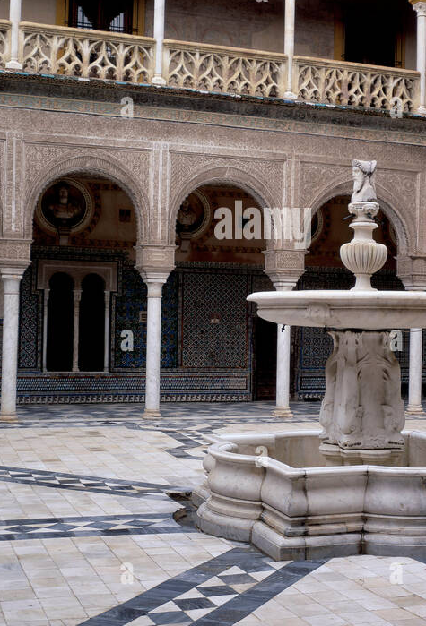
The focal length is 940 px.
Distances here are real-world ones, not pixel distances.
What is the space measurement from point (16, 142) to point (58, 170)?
57cm

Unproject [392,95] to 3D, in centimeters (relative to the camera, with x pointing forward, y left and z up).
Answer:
(1229, -239, 291)

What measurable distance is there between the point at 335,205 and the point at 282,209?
2.83m

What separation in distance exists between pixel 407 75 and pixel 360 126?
1032 millimetres

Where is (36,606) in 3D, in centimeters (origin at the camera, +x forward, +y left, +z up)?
(410, 75, -124)

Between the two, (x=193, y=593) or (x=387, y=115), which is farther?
(x=387, y=115)

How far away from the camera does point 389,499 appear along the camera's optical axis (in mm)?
5000

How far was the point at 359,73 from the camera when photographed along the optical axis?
12241 mm

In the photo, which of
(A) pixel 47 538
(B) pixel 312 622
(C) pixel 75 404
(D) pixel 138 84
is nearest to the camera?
(B) pixel 312 622

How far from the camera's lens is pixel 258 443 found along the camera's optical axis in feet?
20.6

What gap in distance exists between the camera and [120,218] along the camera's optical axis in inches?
540

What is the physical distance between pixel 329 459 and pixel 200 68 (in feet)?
22.5

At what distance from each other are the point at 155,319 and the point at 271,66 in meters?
3.55

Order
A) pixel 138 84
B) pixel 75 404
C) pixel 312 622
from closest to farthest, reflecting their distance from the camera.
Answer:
pixel 312 622
pixel 138 84
pixel 75 404

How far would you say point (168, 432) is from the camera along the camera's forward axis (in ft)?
33.8

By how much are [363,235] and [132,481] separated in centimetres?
257

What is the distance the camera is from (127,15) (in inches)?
520

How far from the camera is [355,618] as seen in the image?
12.9 feet

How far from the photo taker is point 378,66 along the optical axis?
485 inches

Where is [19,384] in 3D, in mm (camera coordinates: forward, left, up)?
(13226, 2673, -985)

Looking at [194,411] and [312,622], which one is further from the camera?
[194,411]

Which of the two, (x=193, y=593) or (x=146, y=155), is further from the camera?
(x=146, y=155)

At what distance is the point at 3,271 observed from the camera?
36.0 ft
